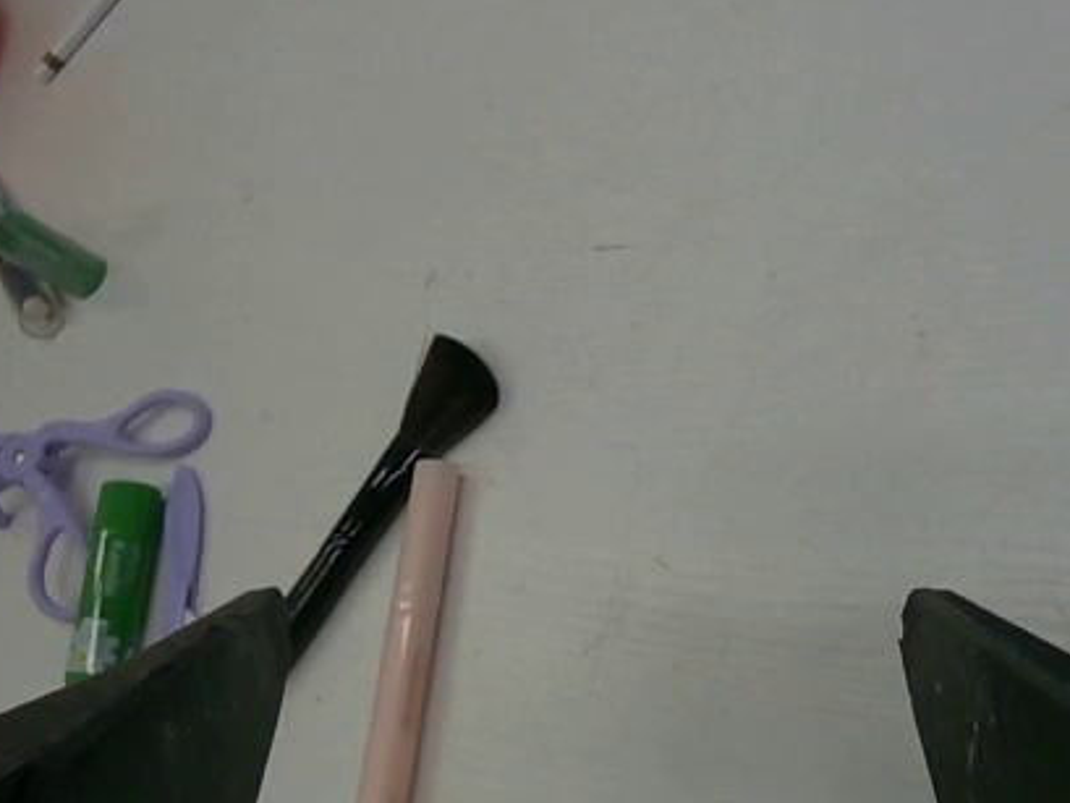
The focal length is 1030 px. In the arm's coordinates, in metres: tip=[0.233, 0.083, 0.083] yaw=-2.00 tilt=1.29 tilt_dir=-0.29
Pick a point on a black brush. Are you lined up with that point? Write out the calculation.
Black brush: at (391, 485)
Where the gripper would land if lowered straight down: (781, 722)
Offset right in the image ≈ -0.108 m
Offset up in the image ≈ 0.074 m
Image right, in the arm's axes = (cos(yaw), sin(yaw)) = (cos(-2.00), sin(-2.00)) = (-0.416, -0.909)
Image up, in the arm's axes = (-sin(yaw), cos(yaw)) = (0.909, -0.416)
Move = offset right × image right + offset up × image up = -0.108 × (-0.416, -0.909) + 0.074 × (0.909, -0.416) = (0.112, 0.067) m
New position = tip + move = (0.233, 0.083) + (0.112, 0.067) = (0.345, 0.150) m
Distance to move = √(0.112² + 0.067²) = 0.131 m
Lined up (within 0.02 m)? 0.131 ≥ 0.02, so no
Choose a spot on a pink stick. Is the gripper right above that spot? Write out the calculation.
Pink stick: at (398, 707)
Where the gripper would land if lowered straight down: (781, 722)
Offset right in the image ≈ -0.098 m
Offset up in the image ≈ 0.010 m
Image right, in the arm's axes = (cos(yaw), sin(yaw)) = (cos(-2.00), sin(-2.00)) = (-0.416, -0.909)
Image up, in the arm's axes = (-sin(yaw), cos(yaw)) = (0.909, -0.416)
Move = offset right × image right + offset up × image up = -0.098 × (-0.416, -0.909) + 0.010 × (0.909, -0.416) = (0.050, 0.085) m
New position = tip + move = (0.233, 0.083) + (0.050, 0.085) = (0.283, 0.168) m
Distance to move = √(0.050² + 0.085²) = 0.099 m
Lined up (within 0.02 m)? 0.099 ≥ 0.02, so no
